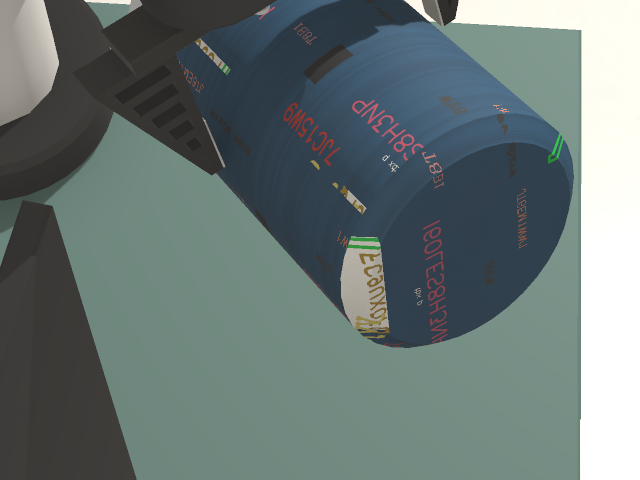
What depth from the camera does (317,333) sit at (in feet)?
2.990

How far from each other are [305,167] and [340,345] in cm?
42.1

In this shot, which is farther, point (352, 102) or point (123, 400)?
point (123, 400)

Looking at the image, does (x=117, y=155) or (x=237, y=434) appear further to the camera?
(x=117, y=155)

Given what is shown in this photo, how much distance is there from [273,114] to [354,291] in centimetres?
6.1

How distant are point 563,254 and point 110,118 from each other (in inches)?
10.47

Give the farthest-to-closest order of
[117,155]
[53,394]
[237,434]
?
[117,155]
[237,434]
[53,394]

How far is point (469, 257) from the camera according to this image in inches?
19.77

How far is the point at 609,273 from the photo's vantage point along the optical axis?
1.934 metres

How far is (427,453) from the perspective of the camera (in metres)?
0.880

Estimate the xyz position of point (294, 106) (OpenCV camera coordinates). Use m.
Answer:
(-0.008, -0.039, 0.502)

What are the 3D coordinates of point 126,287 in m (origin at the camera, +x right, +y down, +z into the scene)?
(-0.105, 0.026, 0.924)

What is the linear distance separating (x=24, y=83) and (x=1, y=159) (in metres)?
0.044

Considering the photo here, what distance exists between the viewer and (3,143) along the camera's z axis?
0.925m

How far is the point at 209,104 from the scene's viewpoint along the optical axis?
0.533 metres

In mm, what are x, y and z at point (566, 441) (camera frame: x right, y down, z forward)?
(128, 105, 883)

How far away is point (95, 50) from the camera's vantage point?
0.952 m

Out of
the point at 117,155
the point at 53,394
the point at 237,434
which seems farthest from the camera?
the point at 117,155

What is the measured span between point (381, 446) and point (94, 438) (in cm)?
35.7

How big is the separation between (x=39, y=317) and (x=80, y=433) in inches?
3.33

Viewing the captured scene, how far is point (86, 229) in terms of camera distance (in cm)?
94.0

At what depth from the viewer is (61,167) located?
940mm

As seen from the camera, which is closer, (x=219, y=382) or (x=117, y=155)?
(x=219, y=382)
